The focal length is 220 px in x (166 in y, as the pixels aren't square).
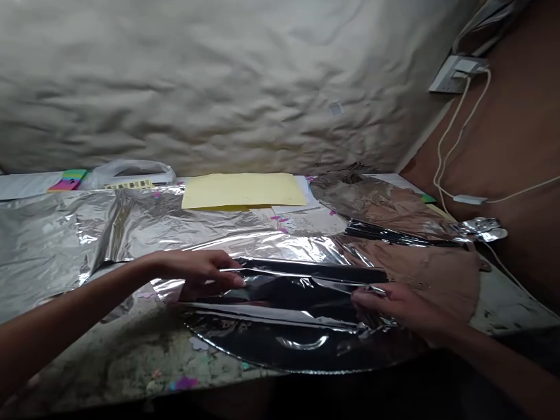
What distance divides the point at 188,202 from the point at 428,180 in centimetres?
70.4

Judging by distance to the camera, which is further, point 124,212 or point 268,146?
point 268,146

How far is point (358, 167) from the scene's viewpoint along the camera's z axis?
74.8 cm

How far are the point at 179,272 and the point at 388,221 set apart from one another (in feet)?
1.699

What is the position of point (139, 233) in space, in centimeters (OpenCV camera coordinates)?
(-29.7, 6.6, 43.8)

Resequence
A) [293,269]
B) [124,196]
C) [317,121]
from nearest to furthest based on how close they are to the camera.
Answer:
[293,269]
[124,196]
[317,121]

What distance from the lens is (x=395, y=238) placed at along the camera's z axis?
0.527 m

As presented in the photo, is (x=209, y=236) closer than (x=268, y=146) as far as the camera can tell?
Yes

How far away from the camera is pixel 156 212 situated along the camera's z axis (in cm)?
50.5

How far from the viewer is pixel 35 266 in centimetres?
35.2

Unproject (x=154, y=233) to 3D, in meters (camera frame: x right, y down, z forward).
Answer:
(-0.268, 0.067, 0.446)

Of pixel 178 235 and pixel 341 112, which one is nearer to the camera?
pixel 178 235

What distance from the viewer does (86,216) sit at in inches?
17.56

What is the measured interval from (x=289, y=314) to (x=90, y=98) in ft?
2.193

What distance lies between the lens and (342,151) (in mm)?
677

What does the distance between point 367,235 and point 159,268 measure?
17.32 inches

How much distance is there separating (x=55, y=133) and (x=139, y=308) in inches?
21.61

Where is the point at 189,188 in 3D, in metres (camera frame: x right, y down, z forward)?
(-0.246, -0.078, 0.569)

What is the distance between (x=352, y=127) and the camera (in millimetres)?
599

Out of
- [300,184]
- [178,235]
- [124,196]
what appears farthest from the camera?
[300,184]

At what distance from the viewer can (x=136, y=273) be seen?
259 mm

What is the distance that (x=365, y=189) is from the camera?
73.6 centimetres

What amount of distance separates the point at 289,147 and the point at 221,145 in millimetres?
191
